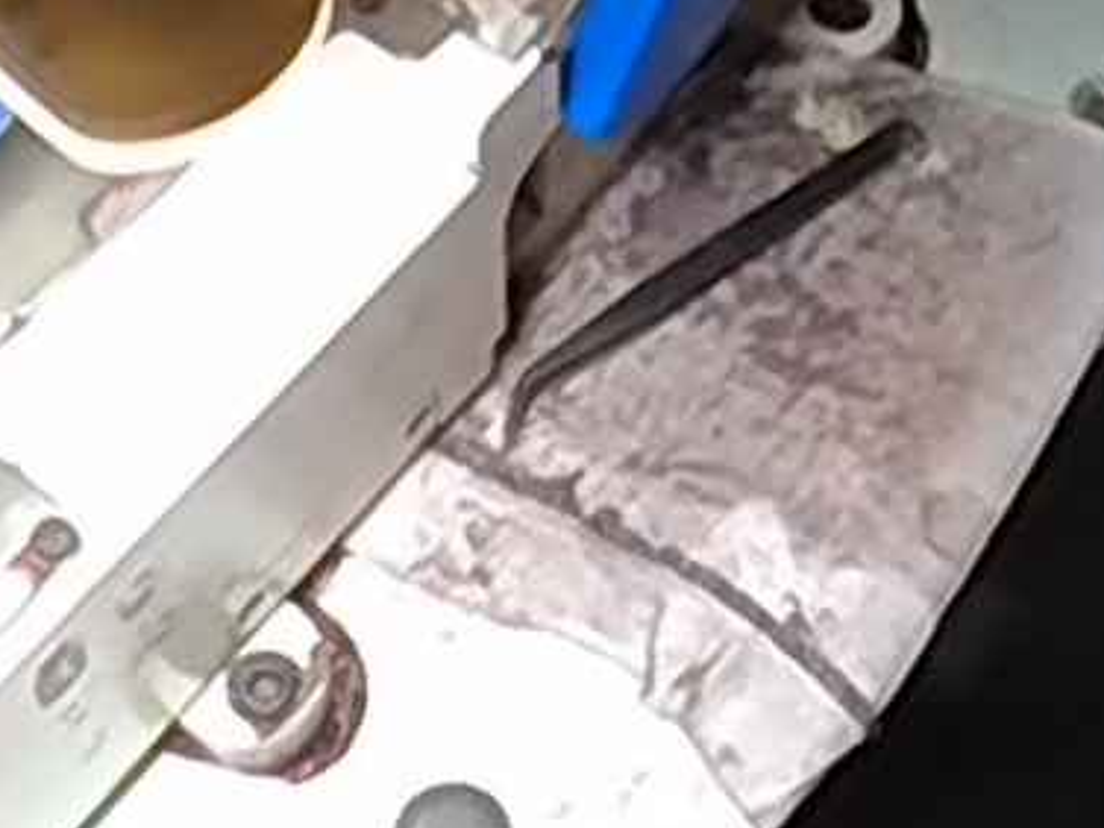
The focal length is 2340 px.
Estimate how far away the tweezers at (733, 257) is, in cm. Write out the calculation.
Edge pixels: (504, 414), (907, 119)
Actual span parallel to the image plane ≈ 12.4 cm
Span in the image = √((907 - 504)² + (414 - 119)²) = 499 px
Depth = focal length × actual span / span in the image = 2340 × 12.4 / 499 = 58.1 cm
